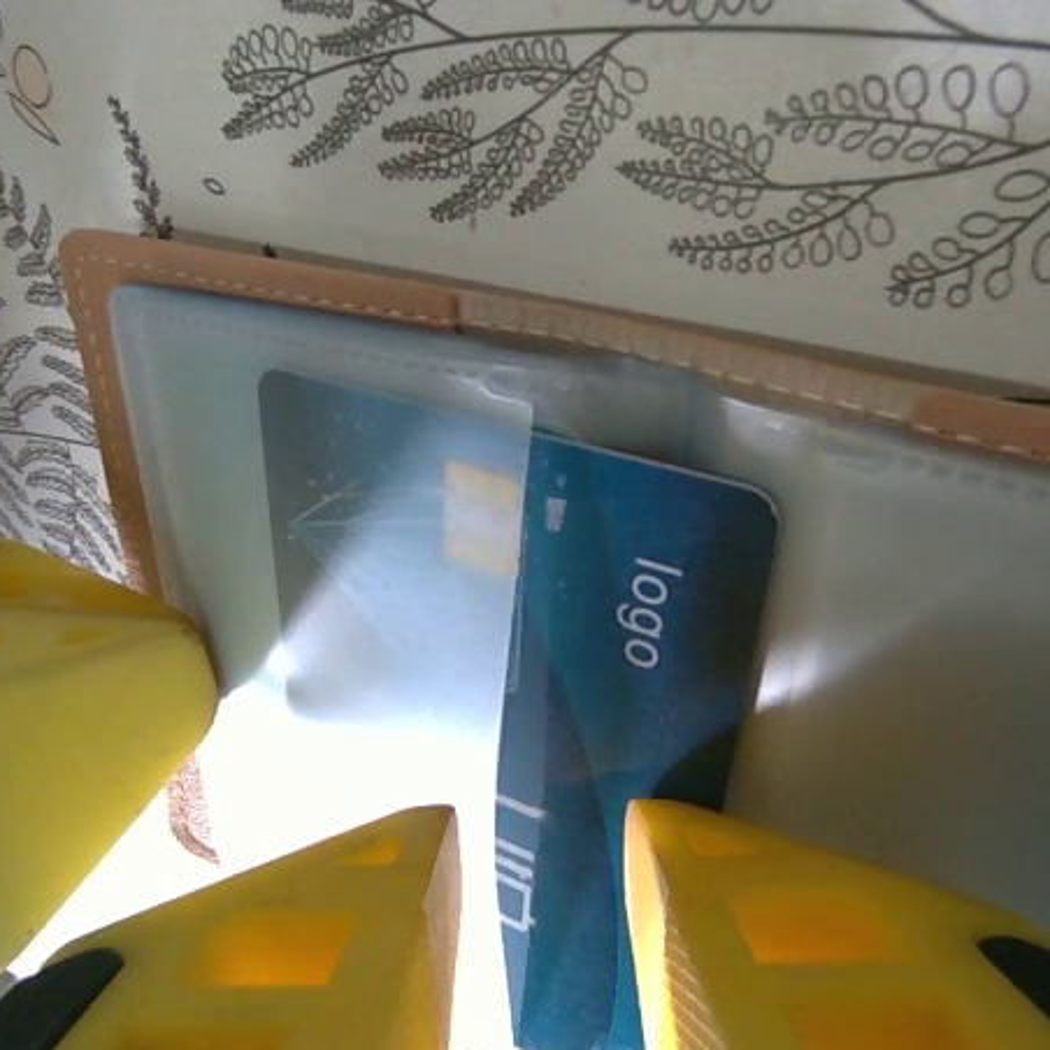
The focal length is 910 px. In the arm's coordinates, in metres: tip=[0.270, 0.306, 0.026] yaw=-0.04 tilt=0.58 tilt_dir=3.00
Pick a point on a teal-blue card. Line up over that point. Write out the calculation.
Teal-blue card: at (642, 630)
Spot straight below the gripper: (577, 812)
Error right in the picture ≈ 0.007 m
Error up in the picture ≈ 0.024 m
Picture right, in the arm's axes = (cos(yaw), sin(yaw)) = (cos(-0.04), sin(-0.04)) = (0.999, -0.040)
Picture up, in the arm's axes = (-sin(yaw), cos(yaw)) = (0.040, 0.999)
Move = error right × picture right + error up × picture up = 0.007 × (0.999, -0.040) + 0.024 × (0.040, 0.999) = (0.008, 0.024) m
Target = tip + move = (0.270, 0.306) + (0.008, 0.024) = (0.278, 0.330) m
Distance to move = √(0.008² + 0.024²) = 0.025 m
Lined up before the move (within 0.02 m)? 0.025 ≥ 0.02, so no
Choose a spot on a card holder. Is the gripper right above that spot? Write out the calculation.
Card holder: at (948, 595)
Spot straight below the gripper: (577, 812)
Error right in the picture ≈ 0.033 m
Error up in the picture ≈ 0.033 m
Picture right, in the arm's axes = (cos(yaw), sin(yaw)) = (cos(-0.04), sin(-0.04)) = (0.999, -0.040)
Picture up, in the arm's axes = (-sin(yaw), cos(yaw)) = (0.040, 0.999)
Move = error right × picture right + error up × picture up = 0.033 × (0.999, -0.040) + 0.033 × (0.040, 0.999) = (0.034, 0.032) m
Target = tip + move = (0.270, 0.306) + (0.034, 0.032) = (0.304, 0.338) m
Distance to move = √(0.034² + 0.032²) = 0.047 m
Lined up (within 0.02 m)? 0.047 ≥ 0.02, so no
